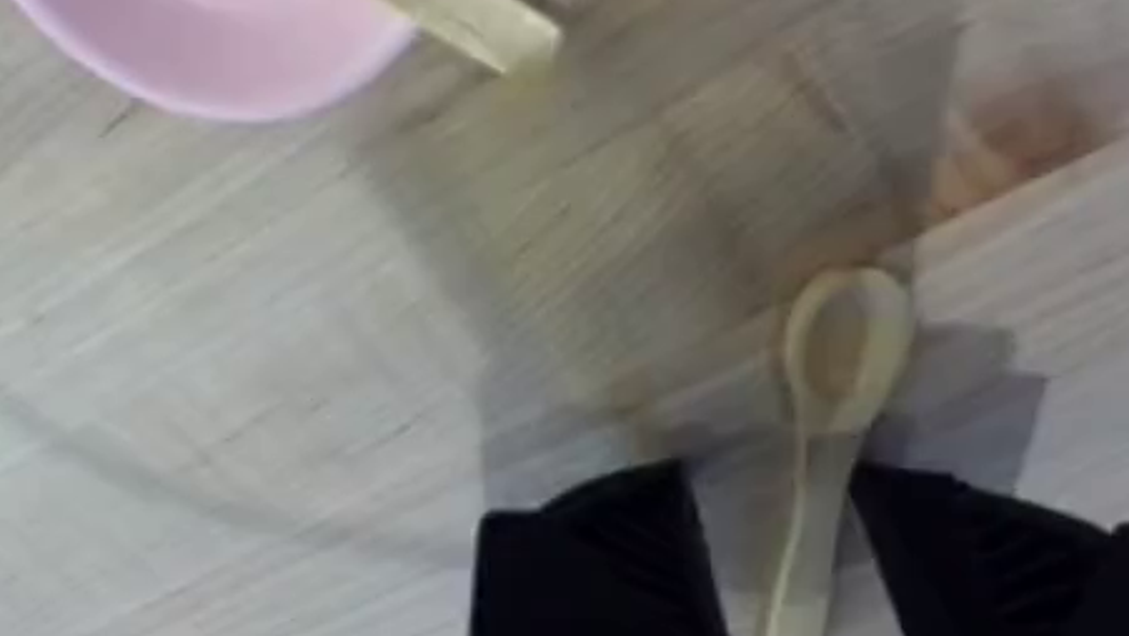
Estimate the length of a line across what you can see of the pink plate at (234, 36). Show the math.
Actual span ≈ 5.8 cm
Opposite edges: (51, 38), (409, 38)
Apparent span = 409 - 51 = 358 px
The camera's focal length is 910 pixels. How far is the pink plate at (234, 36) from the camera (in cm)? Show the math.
Distance = focal length · actual span / apparent span = 910 · 5.8 / 358 = 14.7 cm
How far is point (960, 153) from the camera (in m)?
0.173
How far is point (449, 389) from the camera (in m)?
0.196
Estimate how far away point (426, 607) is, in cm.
22.6
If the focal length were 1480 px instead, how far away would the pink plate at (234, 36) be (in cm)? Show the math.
Distance = focal length · actual span / apparent span = 1480 · 5.8 / 358 = 24.0 cm
